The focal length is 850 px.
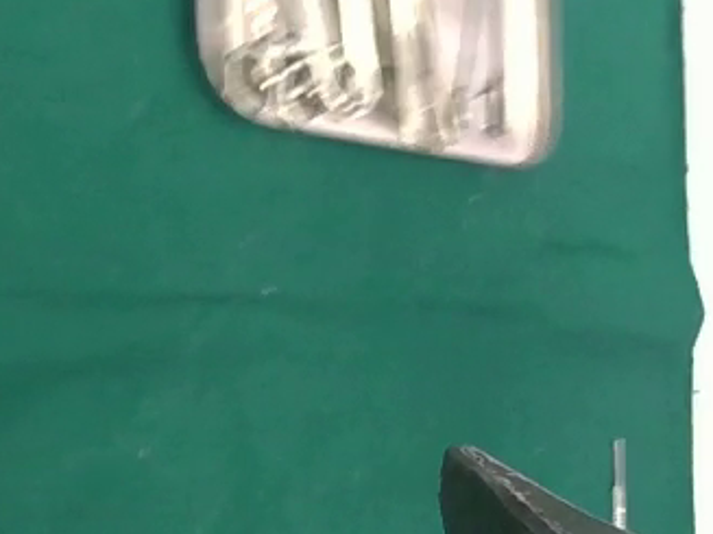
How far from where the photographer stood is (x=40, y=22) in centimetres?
29.1

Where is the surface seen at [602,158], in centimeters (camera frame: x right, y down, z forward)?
(15.2, -6.8, 56.5)

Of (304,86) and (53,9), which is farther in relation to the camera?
(304,86)

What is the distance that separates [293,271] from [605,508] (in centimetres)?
28.9

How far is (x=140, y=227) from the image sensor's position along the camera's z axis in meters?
0.31

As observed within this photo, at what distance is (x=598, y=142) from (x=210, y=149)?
12.02 inches

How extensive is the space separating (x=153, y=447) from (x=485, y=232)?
230 mm

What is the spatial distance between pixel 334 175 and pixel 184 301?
102mm

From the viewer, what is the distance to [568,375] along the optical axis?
20.33 inches

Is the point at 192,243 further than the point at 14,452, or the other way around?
the point at 192,243

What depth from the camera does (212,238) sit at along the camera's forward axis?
1.103 ft

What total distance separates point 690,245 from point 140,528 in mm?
479

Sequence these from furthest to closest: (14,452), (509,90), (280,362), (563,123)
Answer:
(563,123), (509,90), (280,362), (14,452)

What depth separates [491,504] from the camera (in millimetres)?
122

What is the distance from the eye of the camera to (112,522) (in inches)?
11.55

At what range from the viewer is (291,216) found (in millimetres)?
368

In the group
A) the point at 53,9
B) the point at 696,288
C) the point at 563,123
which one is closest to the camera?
the point at 53,9

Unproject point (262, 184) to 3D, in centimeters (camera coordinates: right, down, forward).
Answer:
(-4.0, -3.5, 35.8)

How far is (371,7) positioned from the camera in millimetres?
412

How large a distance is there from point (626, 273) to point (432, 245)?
19.6cm

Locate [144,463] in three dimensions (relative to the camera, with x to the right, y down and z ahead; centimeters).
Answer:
(-7.9, 7.3, 30.5)

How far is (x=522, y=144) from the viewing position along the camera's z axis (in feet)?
1.64
